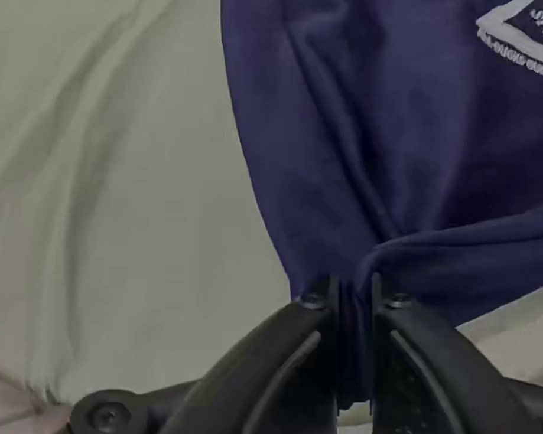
Question: how much behind the spot at <210, 260> is the spot at <107, 76>
Answer: 1.3 inches.

Question: How far away from the viewer does the spot at <104, 48> sit?
Answer: 9.2 inches.

Question: How far into the scene is the spot at <71, 91>, counting from the camera?
Answer: 9.1 inches.

Question: depth from camera for the spot at <137, 165>
Answer: 8.5 inches.

Question: Need depth of the spot at <125, 150> from the camera.
Answer: 8.6 inches.

Question: Along the viewing direction, how far away is the spot at <78, 87>?
Answer: 9.1 inches.

